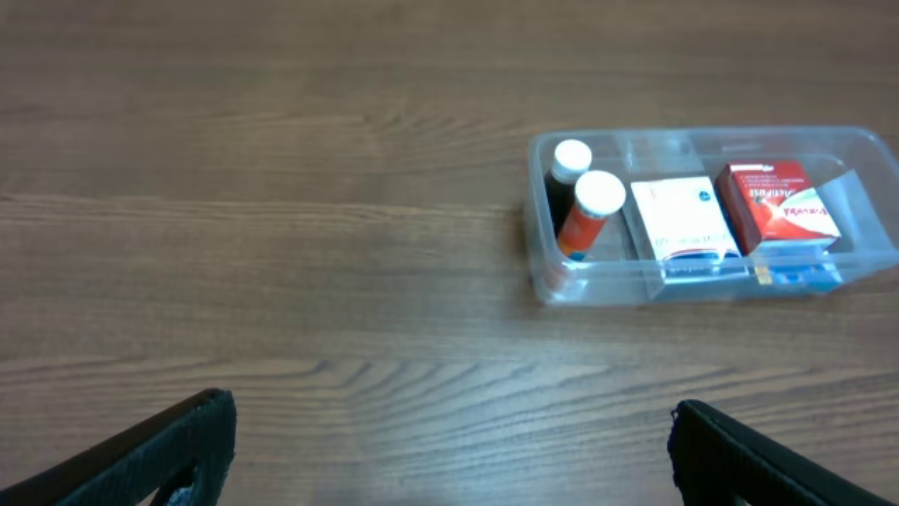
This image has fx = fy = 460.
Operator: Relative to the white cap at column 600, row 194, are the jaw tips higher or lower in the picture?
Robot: lower
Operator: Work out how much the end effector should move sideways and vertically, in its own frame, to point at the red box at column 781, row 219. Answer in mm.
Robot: right by 288; down by 74
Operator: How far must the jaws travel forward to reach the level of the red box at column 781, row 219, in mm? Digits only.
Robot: 298
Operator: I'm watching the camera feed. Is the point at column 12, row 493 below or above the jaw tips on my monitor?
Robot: below
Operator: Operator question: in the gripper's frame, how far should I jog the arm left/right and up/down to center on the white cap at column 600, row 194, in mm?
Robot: right by 101; down by 28
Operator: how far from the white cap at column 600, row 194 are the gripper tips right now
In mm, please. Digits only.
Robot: 249
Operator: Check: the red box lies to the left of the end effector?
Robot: no
